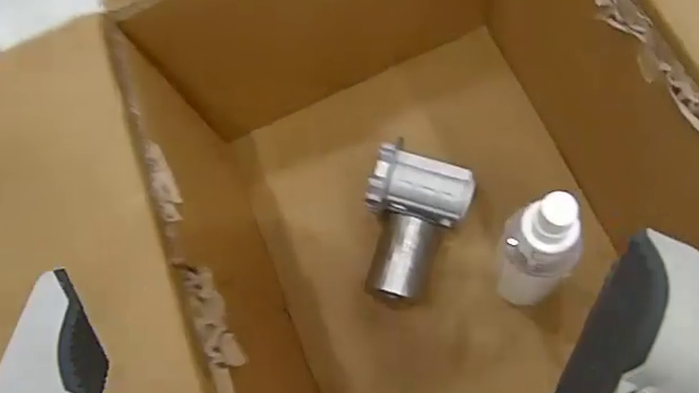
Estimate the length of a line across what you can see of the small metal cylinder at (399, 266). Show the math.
True size: about 5.3 cm
Edges: (389, 299), (415, 217)
Size in the image = sqrt((415 - 389)^2 + (299 - 217)^2) = 86 px
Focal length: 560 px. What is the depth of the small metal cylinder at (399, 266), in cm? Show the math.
Depth = focal length * true size / size in the image = 560 * 5.3 / 86 = 34.5 cm
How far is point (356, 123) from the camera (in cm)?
41.2
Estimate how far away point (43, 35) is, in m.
0.279
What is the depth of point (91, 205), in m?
0.243
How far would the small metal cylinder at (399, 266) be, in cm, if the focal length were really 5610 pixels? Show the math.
Depth = focal length * true size / size in the image = 5610 * 5.3 / 86 = 345.7 cm
